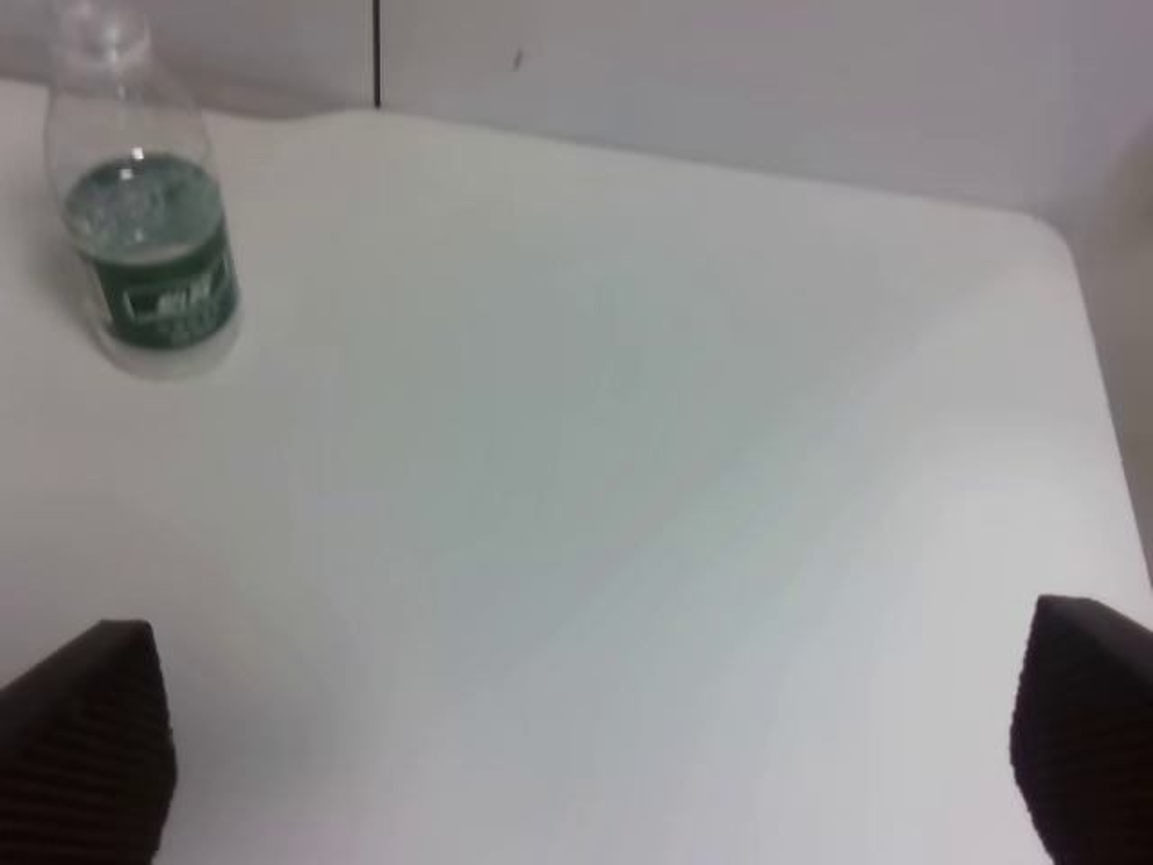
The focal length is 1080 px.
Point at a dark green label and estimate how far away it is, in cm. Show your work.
Pixel: (166, 305)
Edges: (107, 307), (233, 276)
Size in the image = √((233 − 107)² + (307 − 276)²) = 130 px
Real size ≈ 4.8 cm
Depth = focal length × real size ÷ size in the image = 1080 × 4.8 ÷ 130 = 39.9 cm
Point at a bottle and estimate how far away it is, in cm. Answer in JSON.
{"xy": [134, 184], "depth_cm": 38.1}
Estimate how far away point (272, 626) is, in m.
0.404
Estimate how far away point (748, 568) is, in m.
0.450
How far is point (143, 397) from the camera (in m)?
0.457
